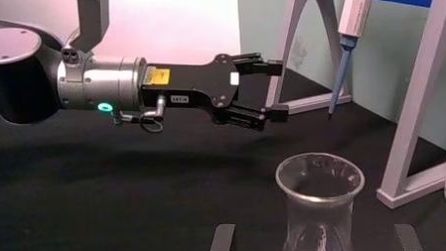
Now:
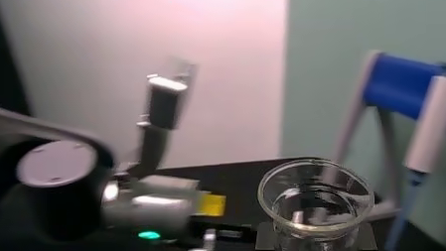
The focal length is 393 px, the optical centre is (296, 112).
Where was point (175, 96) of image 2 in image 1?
out of view
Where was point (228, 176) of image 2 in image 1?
hidden
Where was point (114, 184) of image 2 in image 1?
[63, 60]
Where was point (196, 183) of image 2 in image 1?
[141, 58]
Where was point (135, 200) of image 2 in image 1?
[85, 75]
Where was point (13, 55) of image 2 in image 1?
out of view
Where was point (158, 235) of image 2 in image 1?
[112, 106]
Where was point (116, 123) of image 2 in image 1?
hidden
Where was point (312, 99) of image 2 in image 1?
[265, 10]
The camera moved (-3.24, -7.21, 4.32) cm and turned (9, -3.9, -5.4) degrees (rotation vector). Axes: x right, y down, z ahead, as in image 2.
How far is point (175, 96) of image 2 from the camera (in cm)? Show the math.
Same point in image 1: out of view, so can't triangulate
Depth ≈ 27.1 cm
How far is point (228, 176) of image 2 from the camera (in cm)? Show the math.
Same point in image 1: hidden, so can't triangulate
Depth ≈ 72.7 cm
